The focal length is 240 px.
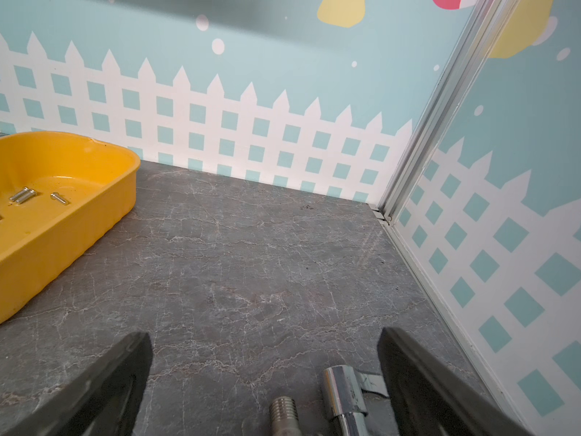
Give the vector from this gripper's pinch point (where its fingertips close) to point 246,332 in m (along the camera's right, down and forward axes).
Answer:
(-0.033, 0.053, 0.136)

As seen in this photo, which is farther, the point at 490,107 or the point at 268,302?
the point at 490,107

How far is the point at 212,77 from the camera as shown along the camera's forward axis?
1.380ft

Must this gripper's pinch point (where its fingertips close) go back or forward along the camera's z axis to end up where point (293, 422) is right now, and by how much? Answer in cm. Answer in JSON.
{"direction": "forward", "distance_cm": 7.1}

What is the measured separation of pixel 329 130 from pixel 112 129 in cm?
43.1

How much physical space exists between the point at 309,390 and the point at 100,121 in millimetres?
541

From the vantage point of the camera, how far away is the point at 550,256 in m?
0.28

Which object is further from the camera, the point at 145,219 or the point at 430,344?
the point at 145,219

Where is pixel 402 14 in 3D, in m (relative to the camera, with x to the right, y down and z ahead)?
(0.180, -0.311, 0.412)

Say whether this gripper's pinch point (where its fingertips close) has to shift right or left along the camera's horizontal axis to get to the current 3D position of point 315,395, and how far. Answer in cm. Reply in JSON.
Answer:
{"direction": "right", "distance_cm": 2.9}

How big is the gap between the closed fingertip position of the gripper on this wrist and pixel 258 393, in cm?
12.9

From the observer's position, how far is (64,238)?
0.21 meters

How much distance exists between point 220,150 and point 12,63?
383 millimetres

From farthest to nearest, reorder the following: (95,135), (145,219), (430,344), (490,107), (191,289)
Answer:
(95,135) > (490,107) > (145,219) > (430,344) > (191,289)

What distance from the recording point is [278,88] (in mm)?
444

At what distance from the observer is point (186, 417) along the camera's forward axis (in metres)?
0.17

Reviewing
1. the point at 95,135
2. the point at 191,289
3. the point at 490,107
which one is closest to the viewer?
the point at 191,289

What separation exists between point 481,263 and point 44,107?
2.502 ft

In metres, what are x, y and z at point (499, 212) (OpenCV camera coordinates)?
(0.265, -0.008, 0.345)

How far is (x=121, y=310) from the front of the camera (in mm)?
213

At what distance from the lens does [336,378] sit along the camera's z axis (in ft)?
0.65

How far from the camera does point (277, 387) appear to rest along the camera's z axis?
20.3cm

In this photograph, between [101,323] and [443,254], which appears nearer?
[101,323]

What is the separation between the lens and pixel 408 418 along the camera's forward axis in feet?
0.28

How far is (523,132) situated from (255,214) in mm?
364

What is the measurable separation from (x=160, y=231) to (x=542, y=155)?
46.1cm

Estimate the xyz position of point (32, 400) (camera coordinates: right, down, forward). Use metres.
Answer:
(-0.174, 0.115, 0.149)
